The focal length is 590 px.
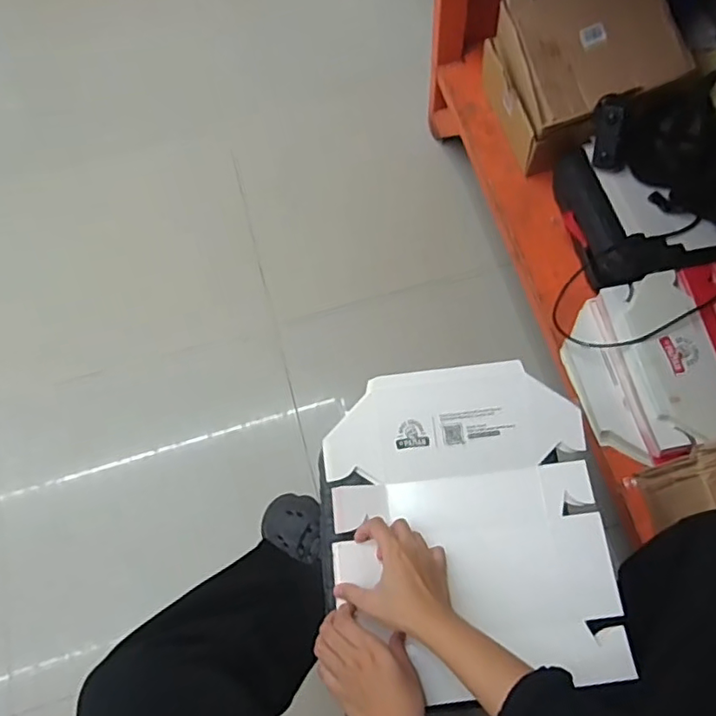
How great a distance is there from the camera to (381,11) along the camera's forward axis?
1.795 m

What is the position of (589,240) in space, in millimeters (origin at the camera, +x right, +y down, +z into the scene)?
(402, -200, 1002)

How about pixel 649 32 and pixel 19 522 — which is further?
pixel 19 522

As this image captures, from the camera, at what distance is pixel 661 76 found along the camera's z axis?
98.9cm

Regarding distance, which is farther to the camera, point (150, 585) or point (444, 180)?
point (444, 180)

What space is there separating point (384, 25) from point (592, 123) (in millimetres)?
990

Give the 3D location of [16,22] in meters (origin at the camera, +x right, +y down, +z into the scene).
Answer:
(-1.148, -1.125, 2.136)

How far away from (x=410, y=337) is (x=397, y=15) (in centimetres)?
102.7

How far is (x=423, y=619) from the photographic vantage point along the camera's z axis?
1.706 ft

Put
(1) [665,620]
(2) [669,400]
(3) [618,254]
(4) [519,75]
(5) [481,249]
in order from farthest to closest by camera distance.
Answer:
(5) [481,249] > (4) [519,75] > (3) [618,254] > (2) [669,400] > (1) [665,620]

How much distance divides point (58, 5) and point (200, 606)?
238.4cm

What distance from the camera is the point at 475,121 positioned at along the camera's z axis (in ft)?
4.024

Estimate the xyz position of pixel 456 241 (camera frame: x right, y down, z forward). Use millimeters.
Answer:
(227, -261, 1342)

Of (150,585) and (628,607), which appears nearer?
(628,607)

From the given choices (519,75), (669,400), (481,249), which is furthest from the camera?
(481,249)

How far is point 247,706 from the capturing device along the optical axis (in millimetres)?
527

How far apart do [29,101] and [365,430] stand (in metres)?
2.174

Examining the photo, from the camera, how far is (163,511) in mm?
1186

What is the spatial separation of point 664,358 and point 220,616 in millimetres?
748

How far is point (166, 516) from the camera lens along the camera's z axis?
118.6cm

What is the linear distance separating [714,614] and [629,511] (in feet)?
1.257

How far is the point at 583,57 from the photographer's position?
3.389 ft

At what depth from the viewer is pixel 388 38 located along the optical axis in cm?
174.6
